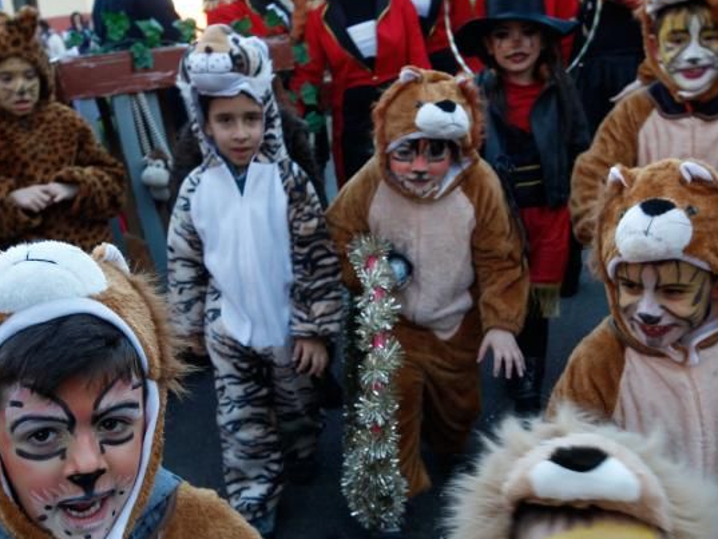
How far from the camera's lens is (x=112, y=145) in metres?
4.02

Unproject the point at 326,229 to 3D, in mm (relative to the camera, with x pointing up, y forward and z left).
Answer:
(134, 2766, 109)

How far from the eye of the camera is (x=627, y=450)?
4.21 ft

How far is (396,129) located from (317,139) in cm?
201

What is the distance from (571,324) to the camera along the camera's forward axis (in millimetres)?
4469

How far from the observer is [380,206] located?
274 cm

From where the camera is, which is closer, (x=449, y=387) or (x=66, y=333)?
(x=66, y=333)

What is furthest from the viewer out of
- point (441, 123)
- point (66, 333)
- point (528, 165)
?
point (528, 165)

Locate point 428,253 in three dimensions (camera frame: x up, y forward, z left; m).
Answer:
(0.05, 2.72, -0.23)

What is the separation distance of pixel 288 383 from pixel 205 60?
111 cm

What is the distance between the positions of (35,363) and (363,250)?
1.62 metres

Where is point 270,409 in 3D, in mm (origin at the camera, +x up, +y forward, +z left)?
(-491, 2829, 309)

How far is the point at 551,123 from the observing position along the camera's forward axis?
307 cm

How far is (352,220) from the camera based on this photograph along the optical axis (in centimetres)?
280

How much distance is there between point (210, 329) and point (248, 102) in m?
0.76

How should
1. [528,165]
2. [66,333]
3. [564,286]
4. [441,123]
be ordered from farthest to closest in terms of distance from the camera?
[564,286]
[528,165]
[441,123]
[66,333]

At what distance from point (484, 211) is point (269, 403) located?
3.24 ft

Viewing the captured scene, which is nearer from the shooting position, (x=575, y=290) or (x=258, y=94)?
(x=258, y=94)

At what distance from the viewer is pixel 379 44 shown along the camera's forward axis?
4050 mm

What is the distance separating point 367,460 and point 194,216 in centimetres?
98

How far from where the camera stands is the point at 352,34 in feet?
13.4

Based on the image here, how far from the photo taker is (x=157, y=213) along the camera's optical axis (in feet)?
13.5

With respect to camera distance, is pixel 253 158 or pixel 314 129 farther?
pixel 314 129
